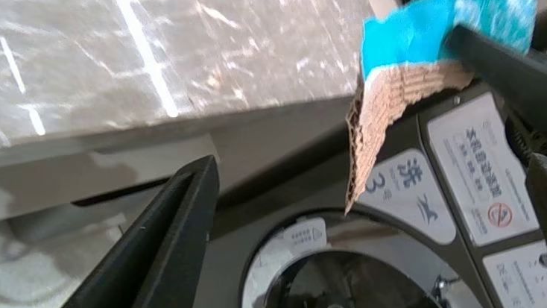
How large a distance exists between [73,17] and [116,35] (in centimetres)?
3.1

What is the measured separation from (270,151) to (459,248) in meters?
0.370

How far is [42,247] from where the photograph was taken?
3.647 feet

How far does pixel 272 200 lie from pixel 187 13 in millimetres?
514

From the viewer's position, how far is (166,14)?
0.431 metres

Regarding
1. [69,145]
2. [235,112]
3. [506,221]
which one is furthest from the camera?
[506,221]

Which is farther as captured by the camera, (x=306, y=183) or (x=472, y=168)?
(x=306, y=183)

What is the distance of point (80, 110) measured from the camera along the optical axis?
34.3cm

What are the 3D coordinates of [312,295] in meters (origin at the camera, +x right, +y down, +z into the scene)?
(0.076, 0.270, 0.903)

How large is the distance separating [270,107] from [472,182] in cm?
32.7

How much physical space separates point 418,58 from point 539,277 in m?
0.543

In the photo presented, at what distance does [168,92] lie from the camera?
40.0 centimetres

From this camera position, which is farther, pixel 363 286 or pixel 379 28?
pixel 363 286

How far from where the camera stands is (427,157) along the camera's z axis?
0.674 metres

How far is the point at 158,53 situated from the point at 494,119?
0.434 m

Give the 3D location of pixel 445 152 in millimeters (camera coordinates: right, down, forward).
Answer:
(242, -3, 655)

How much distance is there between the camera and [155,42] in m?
0.411

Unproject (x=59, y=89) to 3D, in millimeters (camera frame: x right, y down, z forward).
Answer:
(-138, -42, 340)

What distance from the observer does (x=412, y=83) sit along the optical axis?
198 millimetres

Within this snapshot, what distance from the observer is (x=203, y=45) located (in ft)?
1.465

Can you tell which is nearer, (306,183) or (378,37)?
(378,37)

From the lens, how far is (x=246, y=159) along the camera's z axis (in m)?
0.916

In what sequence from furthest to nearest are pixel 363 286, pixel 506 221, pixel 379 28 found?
pixel 363 286
pixel 506 221
pixel 379 28
